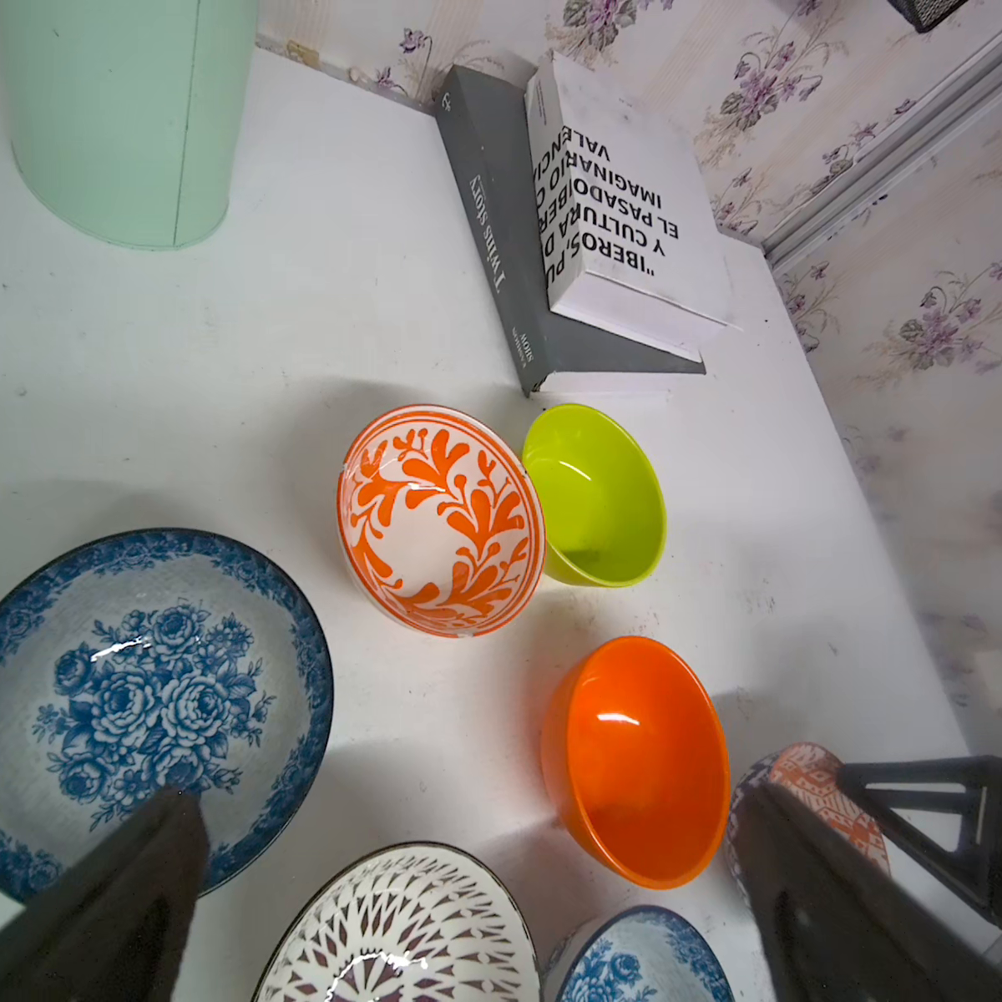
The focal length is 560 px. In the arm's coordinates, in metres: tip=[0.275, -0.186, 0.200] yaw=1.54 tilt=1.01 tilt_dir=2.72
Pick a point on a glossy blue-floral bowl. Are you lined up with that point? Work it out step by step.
Glossy blue-floral bowl: pixel (143, 673)
Where the gripper would land if lowered vertically: (273, 789)
Offset right in the picture ≈ -0.050 m
Offset up in the picture ≈ 0.040 m
Picture right, in the arm's axes = (cos(yaw), sin(yaw)) = (cos(1.54), sin(1.54)) = (0.031, 1.000)
Picture up, in the arm's axes = (-sin(yaw), cos(yaw)) = (-1.000, 0.031)
Move = offset right × picture right + offset up × picture up = -0.050 × (0.031, 1.000) + 0.040 × (-1.000, 0.031) = (-0.042, -0.049) m
Goal = tip + move = (0.275, -0.186) + (-0.042, -0.049) = (0.233, -0.235) m
Distance to move = √((-0.042)² + (-0.049)²) = 0.065 m
Lined up (within 0.02 m)? 0.065 ≥ 0.02, so no
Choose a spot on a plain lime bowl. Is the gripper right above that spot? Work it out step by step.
Plain lime bowl: pixel (594, 478)
Where the gripper would land if lowered vertically: (273, 789)
Offset right in the picture ≈ 0.197 m
Offset up in the picture ≈ 0.179 m
Picture right, in the arm's axes = (cos(yaw), sin(yaw)) = (cos(1.54), sin(1.54)) = (0.031, 1.000)
Picture up, in the arm's axes = (-sin(yaw), cos(yaw)) = (-1.000, 0.031)
Move = offset right × picture right + offset up × picture up = 0.197 × (0.031, 1.000) + 0.179 × (-1.000, 0.031) = (-0.173, 0.203) m
Goal = tip + move = (0.275, -0.186) + (-0.173, 0.203) = (0.102, 0.017) m
Distance to move = √((-0.173)² + 0.203²) = 0.267 m
Lined up (within 0.02 m)? 0.267 ≥ 0.02, so no
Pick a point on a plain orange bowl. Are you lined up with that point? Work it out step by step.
Plain orange bowl: pixel (632, 736)
Where the gripper would land if lowered vertically: (273, 789)
Offset right in the picture ≈ 0.208 m
Offset up in the picture ≈ 0.023 m
Picture right, in the arm's axes = (cos(yaw), sin(yaw)) = (cos(1.54), sin(1.54)) = (0.031, 1.000)
Picture up, in the arm's axes = (-sin(yaw), cos(yaw)) = (-1.000, 0.031)
Move = offset right × picture right + offset up × picture up = 0.208 × (0.031, 1.000) + 0.023 × (-1.000, 0.031) = (-0.017, 0.209) m
Goal = tip + move = (0.275, -0.186) + (-0.017, 0.209) = (0.258, 0.023) m
Distance to move = √((-0.017)² + 0.209²) = 0.210 m
Lined up (within 0.02 m)? 0.210 ≥ 0.02, so no
